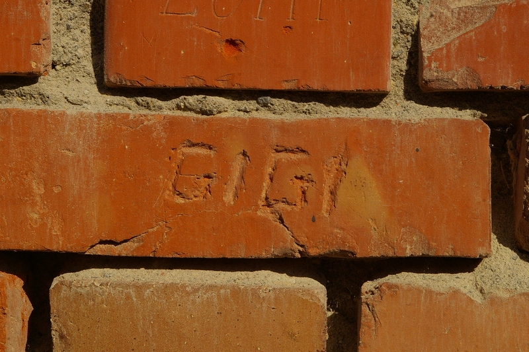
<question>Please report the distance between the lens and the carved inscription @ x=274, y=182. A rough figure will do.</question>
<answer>That's 362mm.</answer>
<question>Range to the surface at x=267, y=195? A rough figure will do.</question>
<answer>Around 362mm.</answer>
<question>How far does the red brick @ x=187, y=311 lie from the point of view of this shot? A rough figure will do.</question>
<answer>364mm.</answer>
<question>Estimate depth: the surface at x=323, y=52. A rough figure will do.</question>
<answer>It's 362mm away.</answer>
